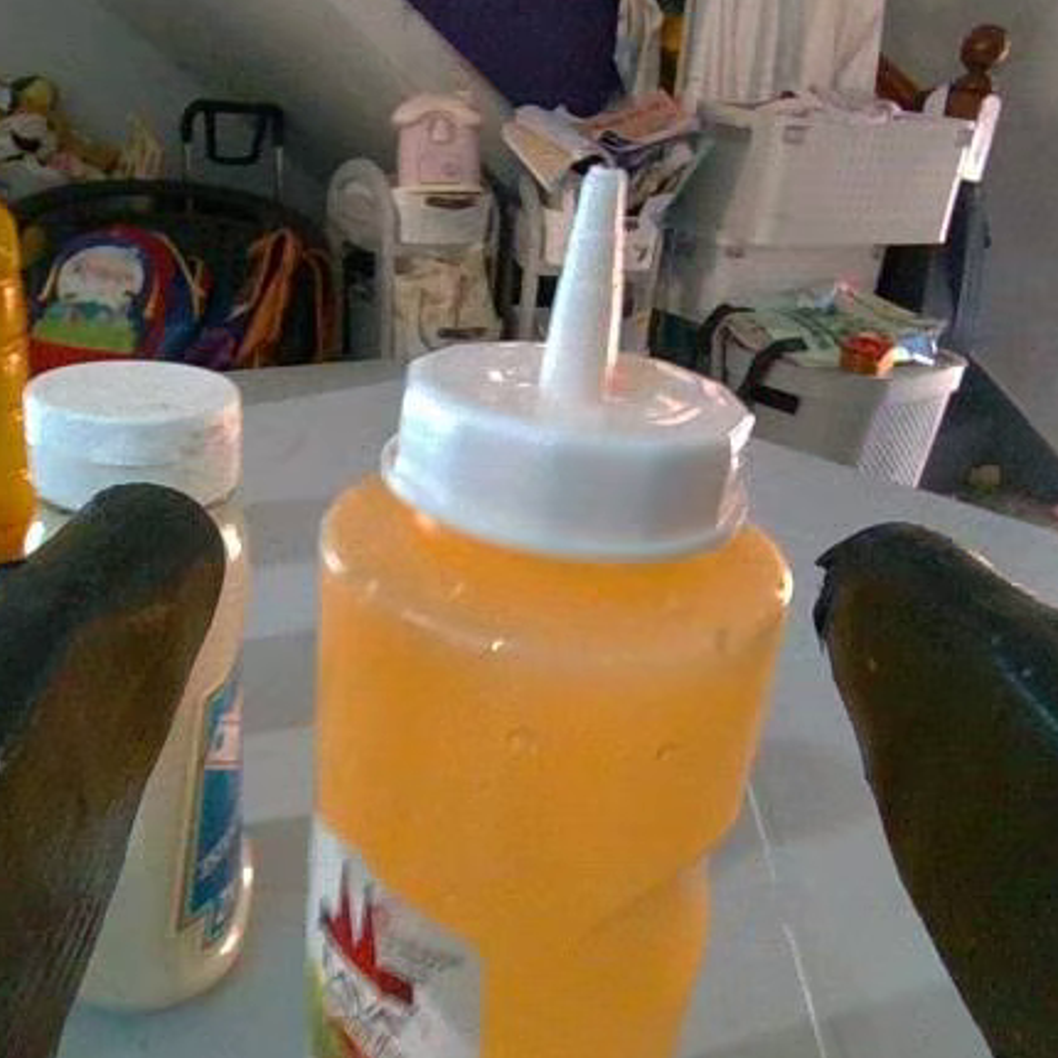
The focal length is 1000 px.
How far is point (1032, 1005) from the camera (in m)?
0.07
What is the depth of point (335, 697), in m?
0.13
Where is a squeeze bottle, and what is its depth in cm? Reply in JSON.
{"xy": [544, 749], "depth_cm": 11.0}
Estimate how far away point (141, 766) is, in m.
0.09
